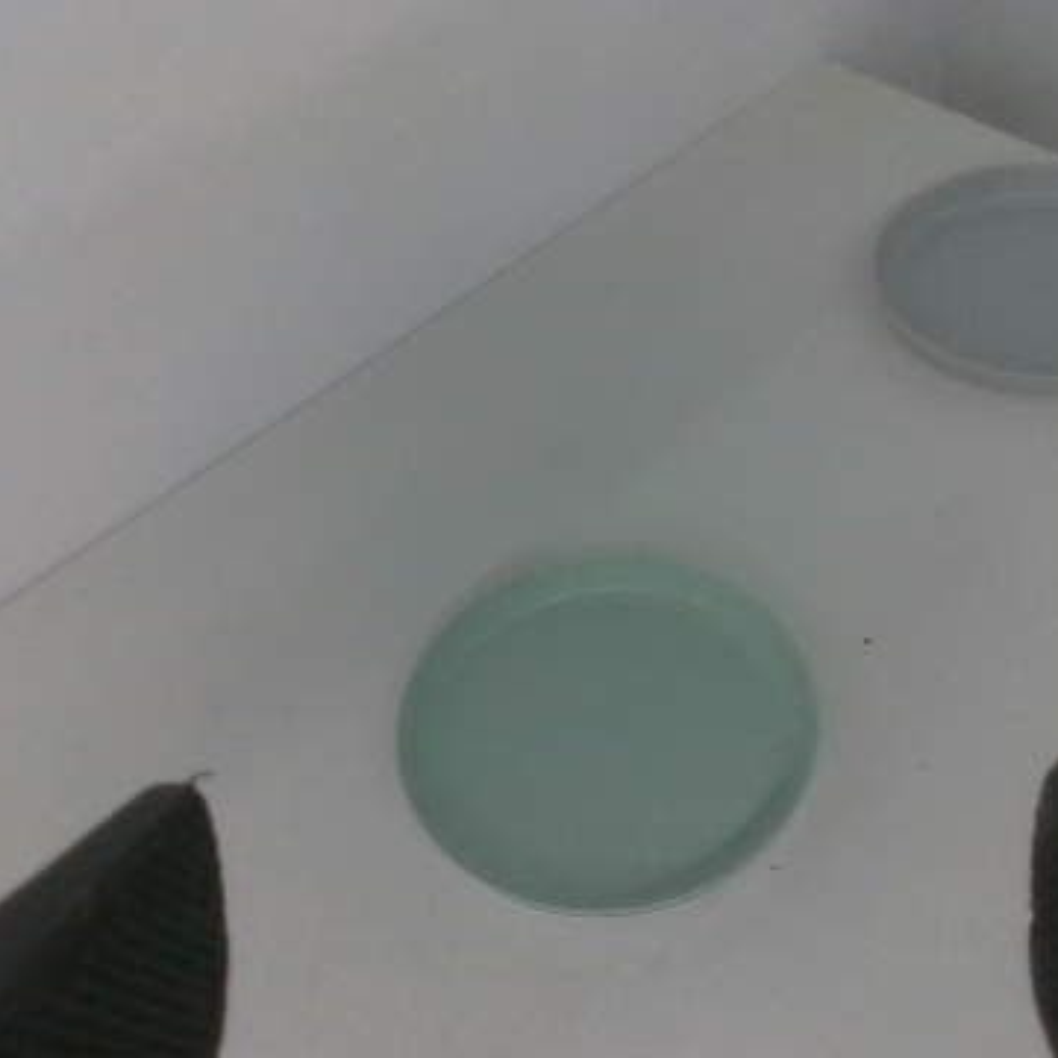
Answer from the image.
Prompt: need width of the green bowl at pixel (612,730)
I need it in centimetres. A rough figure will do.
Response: I'd estimate 19 cm.

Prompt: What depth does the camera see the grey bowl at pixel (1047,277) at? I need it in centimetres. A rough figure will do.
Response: Roughly 74 cm.

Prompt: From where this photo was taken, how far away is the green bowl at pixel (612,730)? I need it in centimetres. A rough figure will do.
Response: It's roughly 60 cm from the lens.

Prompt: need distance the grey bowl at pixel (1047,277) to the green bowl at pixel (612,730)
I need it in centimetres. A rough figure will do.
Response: Around 36 cm.

